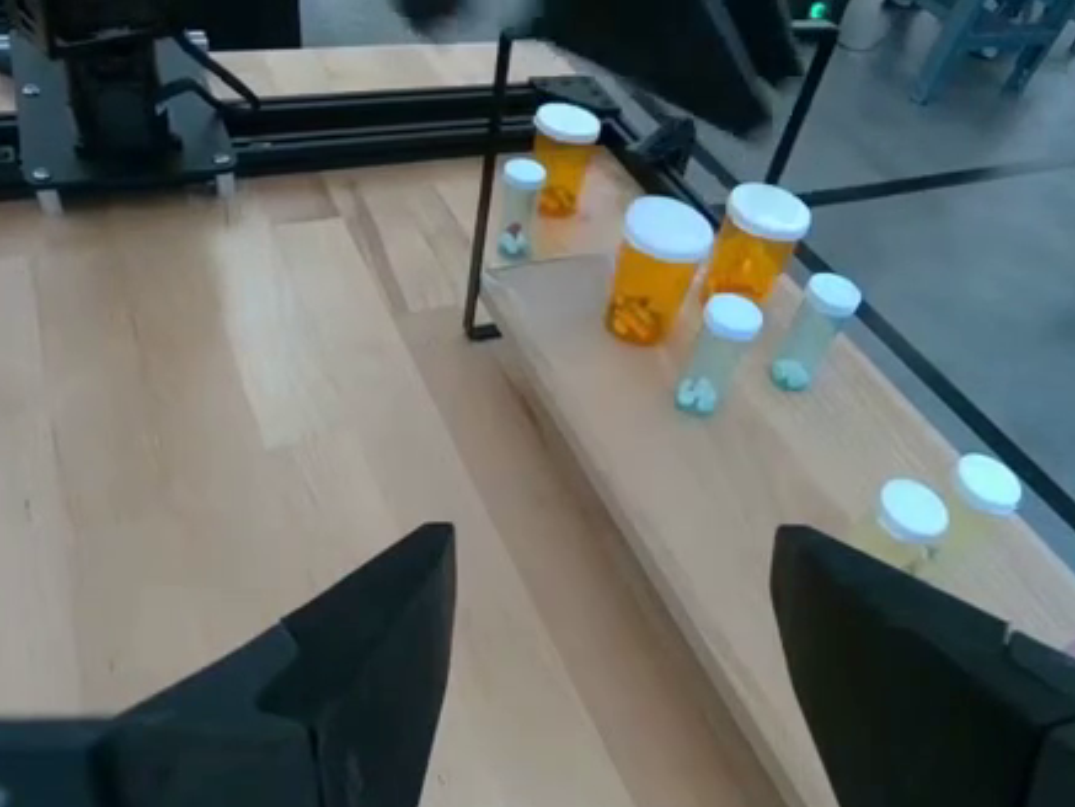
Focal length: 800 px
Prompt: Planning a pinch grasp on the white cap located at (665, 227): how wide is it? Reply in plain English.
Response: Best guess: 4.5 cm.

Prompt: In this picture, how far from the camera is the bottle located at (827, 306)? Reply in plain English.
Response: Looks like 39.1 cm.

